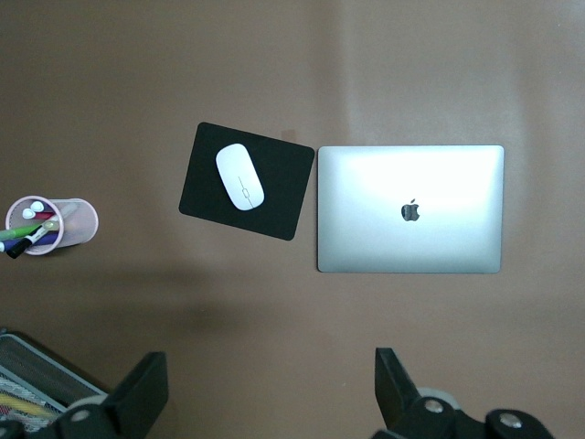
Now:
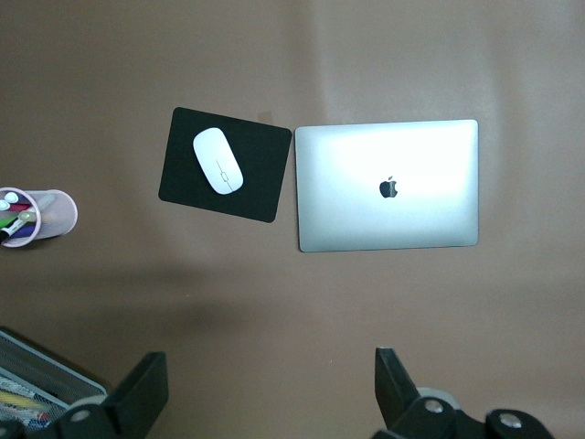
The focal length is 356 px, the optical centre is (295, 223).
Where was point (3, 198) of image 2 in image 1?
[29, 207]
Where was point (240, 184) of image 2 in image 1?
[261, 201]
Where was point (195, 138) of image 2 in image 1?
[218, 153]
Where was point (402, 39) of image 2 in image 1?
[430, 63]
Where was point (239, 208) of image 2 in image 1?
[259, 225]
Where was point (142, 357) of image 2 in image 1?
on the gripper
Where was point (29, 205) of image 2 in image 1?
[53, 213]
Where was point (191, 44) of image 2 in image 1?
[219, 60]
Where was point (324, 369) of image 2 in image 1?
[337, 391]
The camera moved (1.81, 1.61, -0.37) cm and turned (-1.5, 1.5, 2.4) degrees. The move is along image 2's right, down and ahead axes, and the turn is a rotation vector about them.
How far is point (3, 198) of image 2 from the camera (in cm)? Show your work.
Match in image 1: (29, 207)
Lens distortion: small
Corrected for the turn = (29, 207) rotated by (1.5, -1.5, -2.4) degrees = (13, 209)
Parallax in y = 209 - 198 = 11 px
Pixels from centre = 209 - 223 = -14 px
Depth = (focal length × move down - pixels from centre × move ahead) / parallax = (356 × 1.61 - (-14) × (-0.37)) / 11 = (573.16 - 5.18) / 11 = 567.98 / 11 = 51.6 cm
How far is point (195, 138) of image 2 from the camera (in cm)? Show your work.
Match in image 1: (218, 153)
Lens distortion: small
Corrected for the turn = (218, 153) rotated by (1.5, -1.5, -2.4) degrees = (205, 146)
Parallax in x = 205 - 195 = 10 px
Pixels from centre = 205 - 295 = -90 px
Depth = (focal length × move right - pixels from centre × move ahead) / parallax = (356 × 1.81 - (-90) × (-0.37)) / 10 = (644.36 - 33.3) / 10 = 611.06 / 10 = 61.1 cm
